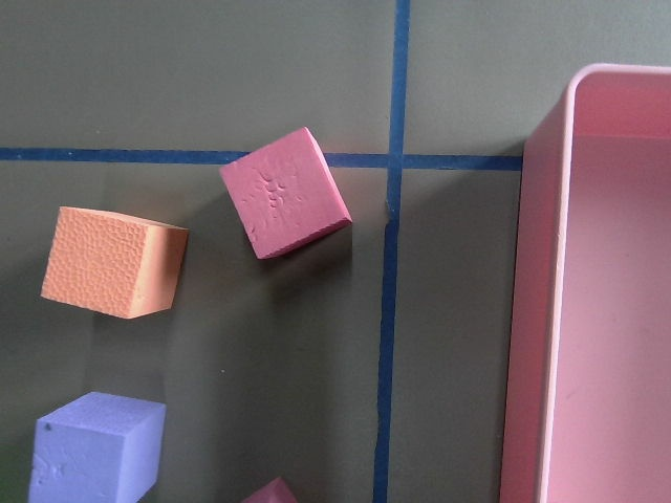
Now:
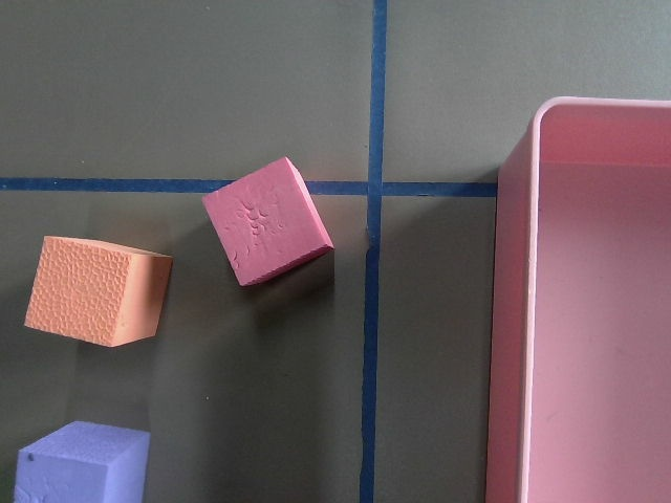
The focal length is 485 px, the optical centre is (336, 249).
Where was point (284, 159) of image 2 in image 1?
[304, 129]
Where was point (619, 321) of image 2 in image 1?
[644, 300]
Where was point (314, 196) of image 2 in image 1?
[332, 168]
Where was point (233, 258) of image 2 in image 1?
[250, 230]
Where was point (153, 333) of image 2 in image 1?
[169, 306]
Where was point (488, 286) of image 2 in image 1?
[510, 263]
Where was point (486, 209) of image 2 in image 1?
[511, 183]
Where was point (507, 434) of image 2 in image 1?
[529, 412]
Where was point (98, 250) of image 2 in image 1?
[114, 222]
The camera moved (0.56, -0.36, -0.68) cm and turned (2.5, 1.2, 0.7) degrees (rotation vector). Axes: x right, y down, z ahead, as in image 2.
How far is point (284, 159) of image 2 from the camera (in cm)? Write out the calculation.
Same point in image 1: (304, 129)
Lens distortion: small
Corrected for the turn = (304, 129) rotated by (-2.5, -1.2, -0.7) degrees = (293, 152)
Disparity in x = 293 − 284 = 9 px, too small to triangulate
Estimated depth ≈ 30.1 cm
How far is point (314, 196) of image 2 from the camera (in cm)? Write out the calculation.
Same point in image 1: (332, 168)
Lens distortion: small
Corrected for the turn = (332, 168) rotated by (-2.5, -1.2, -0.7) degrees = (321, 190)
Disparity in x = 321 − 314 = 7 px, too small to triangulate
Estimated depth ≈ 35.8 cm
